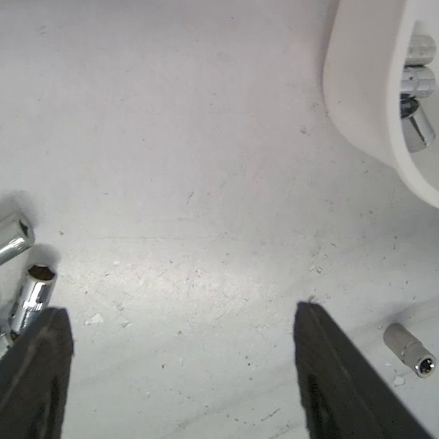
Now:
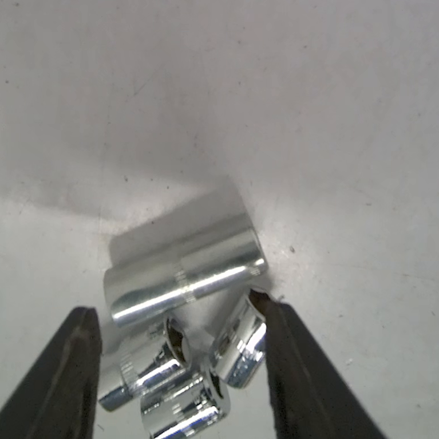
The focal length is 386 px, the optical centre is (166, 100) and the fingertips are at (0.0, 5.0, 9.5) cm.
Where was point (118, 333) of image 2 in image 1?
out of view
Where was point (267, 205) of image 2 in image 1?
[36, 205]
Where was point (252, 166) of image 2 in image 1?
[21, 180]
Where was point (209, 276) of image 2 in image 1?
out of view
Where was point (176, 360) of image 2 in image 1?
out of view
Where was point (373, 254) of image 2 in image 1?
[118, 227]
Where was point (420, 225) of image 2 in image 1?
[144, 202]
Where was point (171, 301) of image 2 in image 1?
out of view
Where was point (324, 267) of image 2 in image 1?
[86, 241]
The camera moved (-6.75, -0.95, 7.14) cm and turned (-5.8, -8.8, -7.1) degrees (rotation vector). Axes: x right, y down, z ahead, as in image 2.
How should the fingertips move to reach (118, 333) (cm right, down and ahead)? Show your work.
Same point in image 1: out of view, so can't triangulate
Depth by eye: about 13.0 cm
Right of the camera: about -1.6 cm
Down from the camera: about 7.3 cm
From the fingertips = (right, down, depth) - fingertips = (-1.6, 7.3, 13.0) - (0.0, 5.0, 9.5) = (-1.6, 2.3, 3.5) cm
Between the fingers? no
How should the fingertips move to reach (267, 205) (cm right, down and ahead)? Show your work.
Same point in image 1: (36, 205)
Lens distortion: small
Corrected for the turn = (36, 205) rotated by (5.8, 8.8, 7.1) degrees = (92, 149)
Parallax in x = 92 - 267 = -175 px
Pixels from centre = 92 - 166 = -74 px
Depth = (focal length * move right - pixels from centre * move ahead) / parallax = (386 * (-6.75) - (-74) * 7.14) / (-175) = (-2605.5 - (-528.36)) / (-175) = -2077.14 / (-175) = 11.9 cm
Right of the camera: about 3.1 cm
Down from the camera: about 3.0 cm
From the fingertips = (right, down, depth) - fingertips = (3.1, 3.0, 11.9) - (0.0, 5.0, 9.5) = (3.1, -2.0, 2.4) cm
Between the fingers? no
